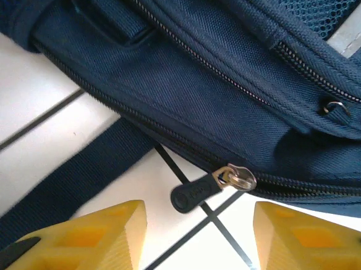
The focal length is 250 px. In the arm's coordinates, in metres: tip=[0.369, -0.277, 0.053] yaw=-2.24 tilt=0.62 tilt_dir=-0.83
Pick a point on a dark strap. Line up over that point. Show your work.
Dark strap: pixel (68, 184)
Where the gripper would land: (196, 205)
Offset right in the picture ≈ -0.063 m
Offset up in the picture ≈ 0.007 m
Picture right, in the arm's axes = (cos(yaw), sin(yaw)) = (cos(-2.24), sin(-2.24)) = (-0.620, -0.784)
Picture up, in the arm's axes = (-sin(yaw), cos(yaw)) = (0.784, -0.620)
Move = offset right × picture right + offset up × picture up = -0.063 × (-0.620, -0.784) + 0.007 × (0.784, -0.620) = (0.045, 0.045) m
New position = tip + move = (0.369, -0.277) + (0.045, 0.045) = (0.414, -0.232) m
Length of the move = √(0.045² + 0.045²) = 0.064 m
Lined up before the move (within 0.02 m)? 0.064 ≥ 0.02, so no
